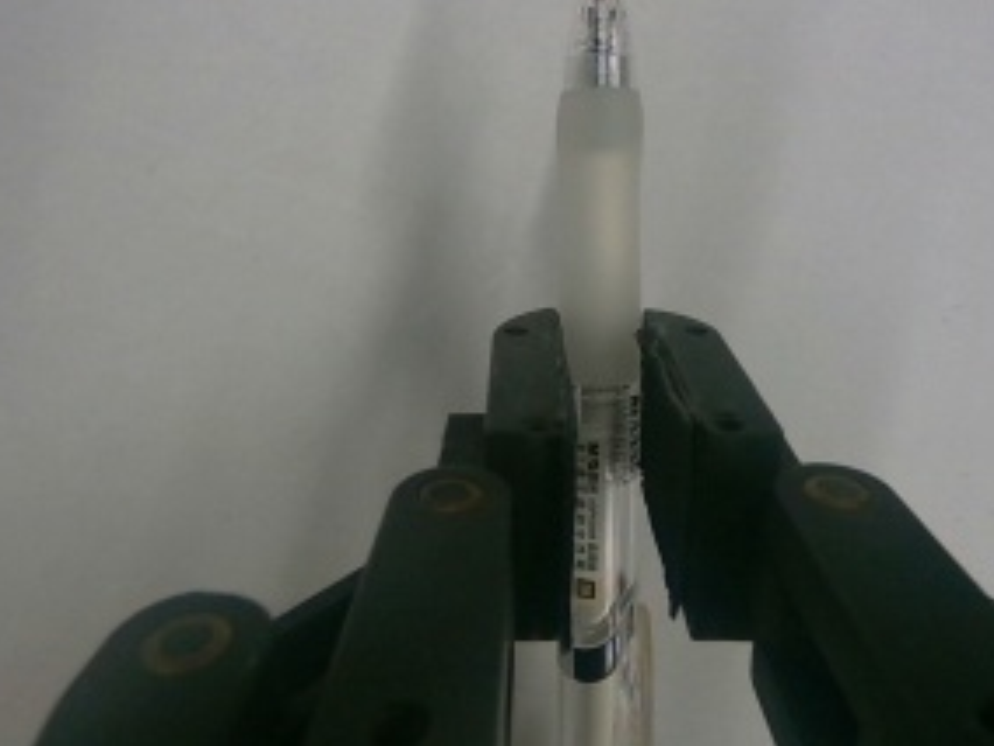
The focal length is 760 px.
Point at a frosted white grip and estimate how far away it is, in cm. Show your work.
Location: (600, 117)
Edge pixels: (600, 89), (600, 383)
Apparent size = 383 - 89 = 294 px
Actual size ≈ 3.2 cm
Distance from the camera = focal length × actual size / apparent size = 760 × 3.2 / 294 = 8.3 cm
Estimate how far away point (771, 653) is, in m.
0.071
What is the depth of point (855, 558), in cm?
6.1
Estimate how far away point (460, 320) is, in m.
0.131
